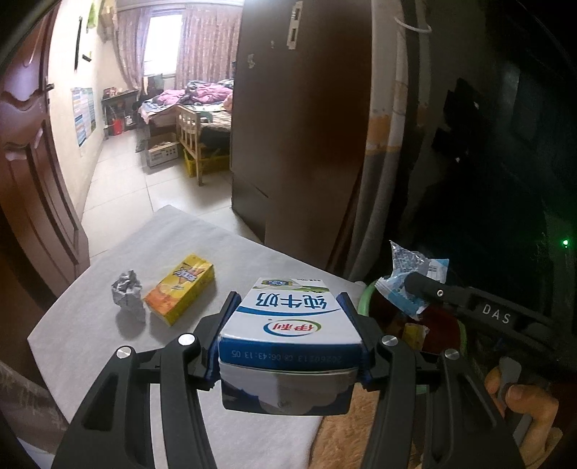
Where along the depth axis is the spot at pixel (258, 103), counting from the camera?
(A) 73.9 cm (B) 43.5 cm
A
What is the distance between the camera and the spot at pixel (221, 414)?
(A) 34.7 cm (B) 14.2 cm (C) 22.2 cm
C
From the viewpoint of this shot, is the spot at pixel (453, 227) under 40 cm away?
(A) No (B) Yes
A
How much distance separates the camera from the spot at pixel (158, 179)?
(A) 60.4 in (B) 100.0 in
A
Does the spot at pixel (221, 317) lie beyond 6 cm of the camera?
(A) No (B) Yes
B
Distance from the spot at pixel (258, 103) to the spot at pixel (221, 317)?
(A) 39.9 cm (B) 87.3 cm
B
